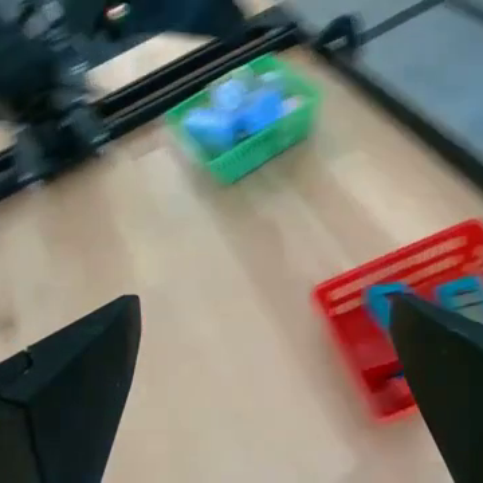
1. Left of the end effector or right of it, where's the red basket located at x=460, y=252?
Looks like right.
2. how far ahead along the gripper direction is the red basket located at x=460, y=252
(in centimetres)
Close to 24.1 cm.
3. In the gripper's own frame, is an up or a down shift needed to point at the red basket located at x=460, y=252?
Go down.
